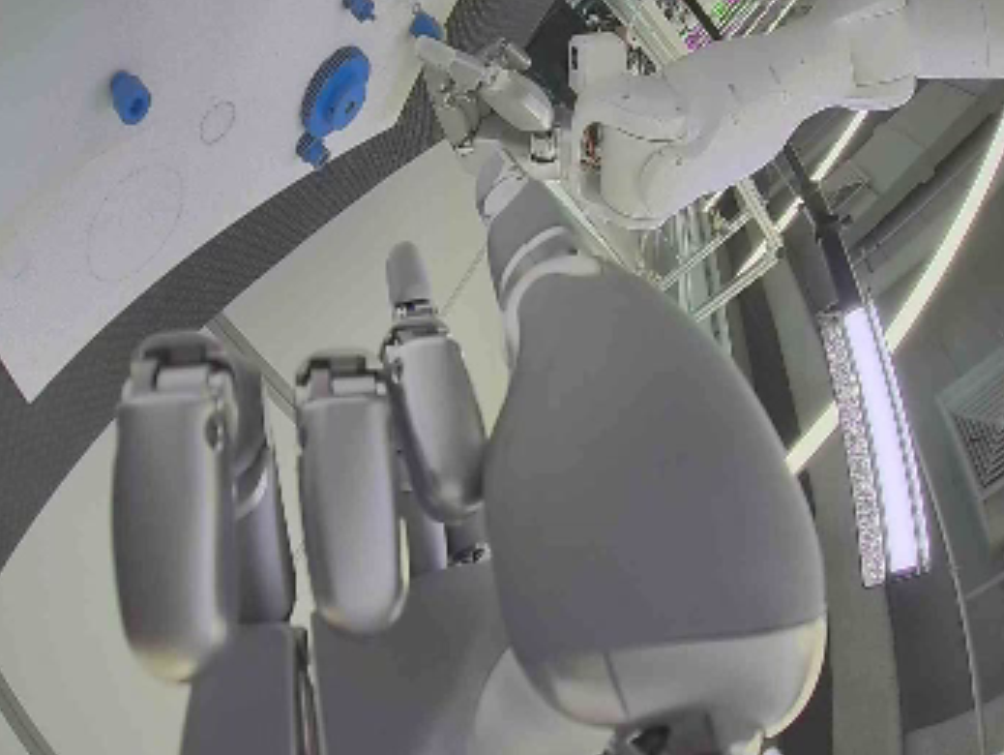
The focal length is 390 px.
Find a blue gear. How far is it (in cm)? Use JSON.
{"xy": [335, 97], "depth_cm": 24.7}
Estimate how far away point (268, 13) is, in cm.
15.5
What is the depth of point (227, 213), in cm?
23.9
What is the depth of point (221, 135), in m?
0.18
